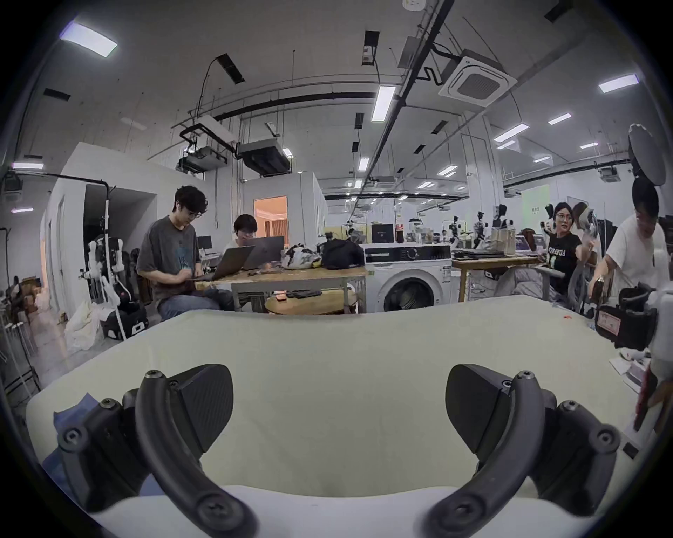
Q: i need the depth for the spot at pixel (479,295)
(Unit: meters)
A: The camera sees the spot at pixel (479,295) at a depth of 2.666 m.
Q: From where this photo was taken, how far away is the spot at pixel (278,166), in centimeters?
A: The depth of the spot at pixel (278,166) is 510.7 cm.
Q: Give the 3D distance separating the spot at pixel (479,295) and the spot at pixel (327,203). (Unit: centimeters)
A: The distance separating the spot at pixel (479,295) and the spot at pixel (327,203) is roughly 678.1 cm.
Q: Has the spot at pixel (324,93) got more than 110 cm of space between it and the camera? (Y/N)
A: Y
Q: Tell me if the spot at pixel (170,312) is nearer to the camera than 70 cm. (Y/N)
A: N
